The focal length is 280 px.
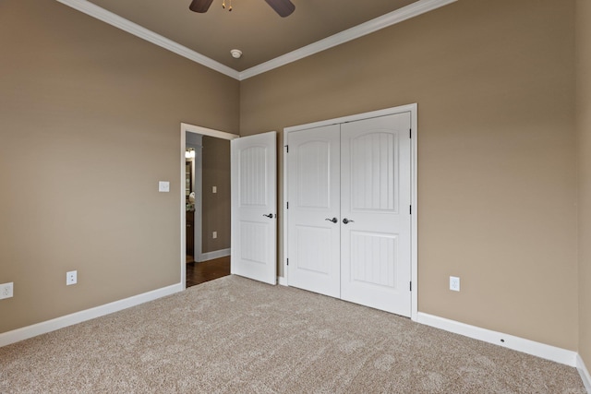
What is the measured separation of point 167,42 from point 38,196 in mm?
2054

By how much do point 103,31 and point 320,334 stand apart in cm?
345

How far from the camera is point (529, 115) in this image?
211 centimetres

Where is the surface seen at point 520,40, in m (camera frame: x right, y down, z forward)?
(1.71, -1.19, 2.16)

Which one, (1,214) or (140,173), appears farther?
(140,173)

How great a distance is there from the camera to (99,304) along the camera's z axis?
275 cm

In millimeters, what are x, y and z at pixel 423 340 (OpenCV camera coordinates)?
(1028, 1158, 2285)

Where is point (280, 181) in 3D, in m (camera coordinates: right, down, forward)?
(-0.20, -0.20, 3.68)

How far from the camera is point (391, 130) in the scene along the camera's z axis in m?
2.76

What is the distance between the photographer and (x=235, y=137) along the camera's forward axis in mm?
4062

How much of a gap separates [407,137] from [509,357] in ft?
6.20

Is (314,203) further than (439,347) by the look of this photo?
Yes

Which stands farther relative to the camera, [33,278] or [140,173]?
[140,173]

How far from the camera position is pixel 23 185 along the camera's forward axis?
7.54ft

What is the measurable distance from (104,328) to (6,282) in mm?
808

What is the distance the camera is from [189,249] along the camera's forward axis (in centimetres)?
542

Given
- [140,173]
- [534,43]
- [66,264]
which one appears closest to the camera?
[534,43]

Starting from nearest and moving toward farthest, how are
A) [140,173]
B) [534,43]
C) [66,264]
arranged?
[534,43] < [66,264] < [140,173]

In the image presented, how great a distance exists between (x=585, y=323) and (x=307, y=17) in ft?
10.7

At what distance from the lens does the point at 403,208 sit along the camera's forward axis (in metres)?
2.69

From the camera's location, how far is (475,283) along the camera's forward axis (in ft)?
7.70

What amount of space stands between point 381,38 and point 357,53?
0.27 metres

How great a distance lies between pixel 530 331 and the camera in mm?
2119
